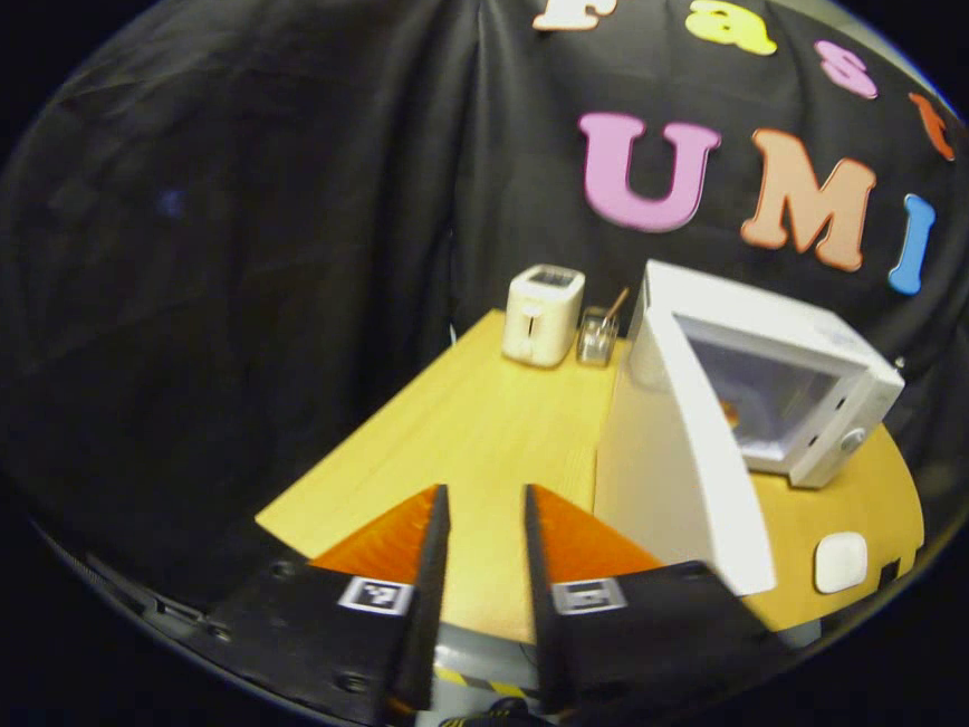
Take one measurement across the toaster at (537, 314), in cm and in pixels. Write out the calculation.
Actual size ≈ 13.2 cm
Opposite edges: (507, 309), (576, 322)
Size in pixels = √((576 − 507)² + (322 − 309)²) = 70 px
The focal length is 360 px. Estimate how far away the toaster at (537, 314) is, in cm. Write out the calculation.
Depth = focal length × actual size ÷ size in pixels = 360 × 13.2 ÷ 70 = 67.9 cm
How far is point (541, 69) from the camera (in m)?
0.642
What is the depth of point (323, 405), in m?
0.658
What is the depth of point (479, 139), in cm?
77.1
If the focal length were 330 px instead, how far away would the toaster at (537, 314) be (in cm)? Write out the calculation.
Depth = focal length × actual size ÷ size in pixels = 330 × 13.2 ÷ 70 = 62.2 cm
